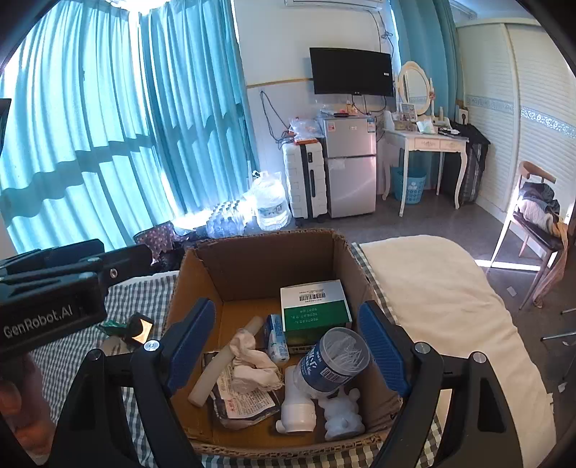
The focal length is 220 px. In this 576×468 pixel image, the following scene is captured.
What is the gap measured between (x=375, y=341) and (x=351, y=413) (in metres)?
0.192

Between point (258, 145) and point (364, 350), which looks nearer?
point (364, 350)

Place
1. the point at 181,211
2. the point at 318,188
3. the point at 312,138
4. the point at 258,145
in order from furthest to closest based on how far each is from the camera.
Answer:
the point at 181,211 → the point at 258,145 → the point at 318,188 → the point at 312,138

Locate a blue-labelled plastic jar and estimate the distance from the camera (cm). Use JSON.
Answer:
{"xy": [331, 364], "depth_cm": 19.2}

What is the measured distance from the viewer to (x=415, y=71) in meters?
1.281

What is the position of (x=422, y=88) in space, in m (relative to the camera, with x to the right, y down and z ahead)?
(1.218, -1.378, 1.366)

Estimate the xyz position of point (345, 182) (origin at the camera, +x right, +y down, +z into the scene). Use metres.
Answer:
(0.433, -0.448, 1.598)

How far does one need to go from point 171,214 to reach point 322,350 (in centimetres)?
214.3

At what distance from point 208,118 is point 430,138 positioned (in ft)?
6.069

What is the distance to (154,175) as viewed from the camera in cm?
169.2

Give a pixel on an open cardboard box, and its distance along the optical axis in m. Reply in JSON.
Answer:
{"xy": [259, 259], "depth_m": 0.332}

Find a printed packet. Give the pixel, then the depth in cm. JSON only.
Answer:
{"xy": [245, 400], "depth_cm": 22.5}

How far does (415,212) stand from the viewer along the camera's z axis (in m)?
1.716

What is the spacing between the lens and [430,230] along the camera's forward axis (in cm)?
148.8

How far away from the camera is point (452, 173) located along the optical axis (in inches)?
65.39

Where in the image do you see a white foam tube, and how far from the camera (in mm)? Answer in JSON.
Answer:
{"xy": [223, 360], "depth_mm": 258}

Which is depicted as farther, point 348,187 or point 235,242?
point 348,187

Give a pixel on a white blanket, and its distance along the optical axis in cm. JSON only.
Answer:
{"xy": [432, 288], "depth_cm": 35.7}

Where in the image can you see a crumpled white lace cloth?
(252,360)

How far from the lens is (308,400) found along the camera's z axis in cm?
22.2

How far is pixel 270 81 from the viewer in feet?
4.812

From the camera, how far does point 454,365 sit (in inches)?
2.36

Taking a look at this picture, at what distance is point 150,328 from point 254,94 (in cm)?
179.9
